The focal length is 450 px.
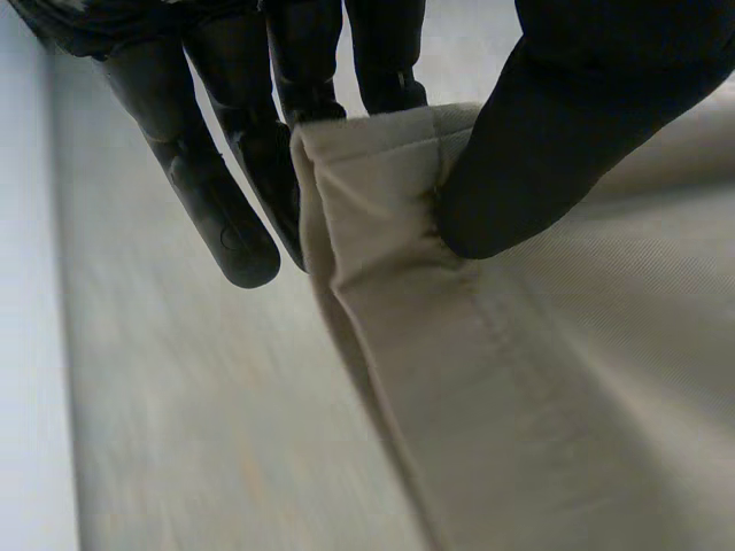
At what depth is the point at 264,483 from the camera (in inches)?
25.05
